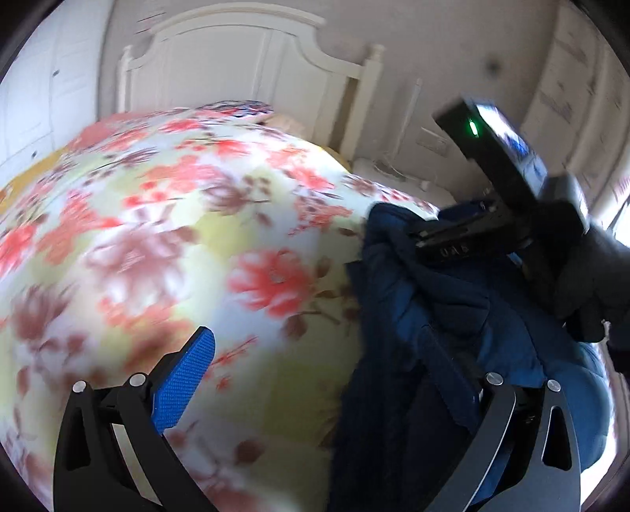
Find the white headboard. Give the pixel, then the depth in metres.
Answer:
(236, 59), 0.777 metres

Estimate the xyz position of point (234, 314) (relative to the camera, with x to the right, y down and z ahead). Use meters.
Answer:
(-0.058, 0.038, 0.164)

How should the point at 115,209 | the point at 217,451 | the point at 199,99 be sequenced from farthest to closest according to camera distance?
the point at 199,99, the point at 115,209, the point at 217,451

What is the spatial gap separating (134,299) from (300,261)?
5.91 inches

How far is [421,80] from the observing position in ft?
2.50

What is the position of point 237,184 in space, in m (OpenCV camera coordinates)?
(-0.086, -0.084, 0.249)

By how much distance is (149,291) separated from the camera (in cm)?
12.8

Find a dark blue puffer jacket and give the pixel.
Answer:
(394, 299)

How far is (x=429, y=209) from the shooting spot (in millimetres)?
423

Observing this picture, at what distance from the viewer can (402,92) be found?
82.2 centimetres

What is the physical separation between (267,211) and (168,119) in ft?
0.97

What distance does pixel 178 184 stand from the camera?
0.20 m

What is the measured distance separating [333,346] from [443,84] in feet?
3.79

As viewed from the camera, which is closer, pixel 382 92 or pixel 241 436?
pixel 241 436

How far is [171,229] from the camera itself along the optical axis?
164 mm

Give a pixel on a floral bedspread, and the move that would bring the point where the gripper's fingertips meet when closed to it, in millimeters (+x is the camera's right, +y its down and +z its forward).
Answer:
[158, 236], offset (-118, -53, 23)

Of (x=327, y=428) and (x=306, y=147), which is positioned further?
(x=306, y=147)

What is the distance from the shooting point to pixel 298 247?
9.56 inches

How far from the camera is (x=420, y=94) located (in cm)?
80.8

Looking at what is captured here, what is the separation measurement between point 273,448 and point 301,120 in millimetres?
1122
